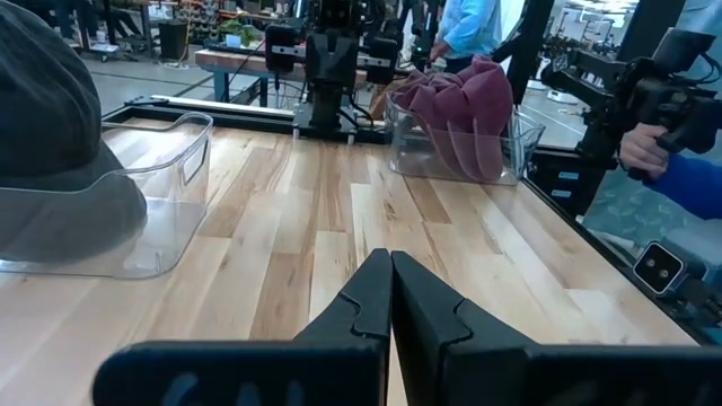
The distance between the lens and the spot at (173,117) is 70.6 centimeters.
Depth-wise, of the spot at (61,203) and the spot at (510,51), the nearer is the spot at (61,203).
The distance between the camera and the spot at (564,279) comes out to 40.2 centimeters.
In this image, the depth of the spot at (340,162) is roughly 62.2 centimeters.
